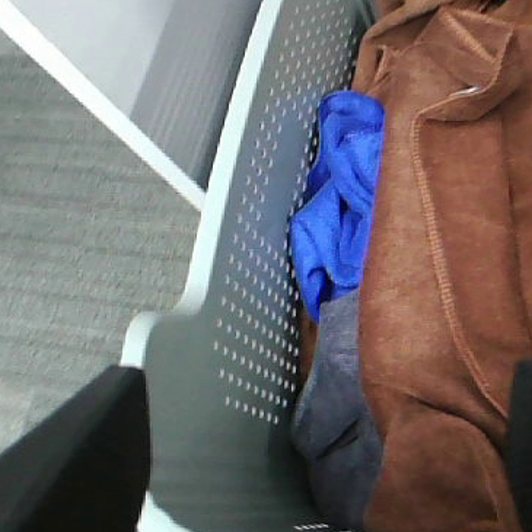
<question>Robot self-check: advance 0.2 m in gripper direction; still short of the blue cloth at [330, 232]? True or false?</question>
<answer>true</answer>
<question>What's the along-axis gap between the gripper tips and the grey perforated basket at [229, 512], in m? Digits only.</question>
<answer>0.13</answer>
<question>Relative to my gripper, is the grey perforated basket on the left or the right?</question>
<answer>left</answer>
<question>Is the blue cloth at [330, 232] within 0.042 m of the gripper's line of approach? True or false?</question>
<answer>false</answer>
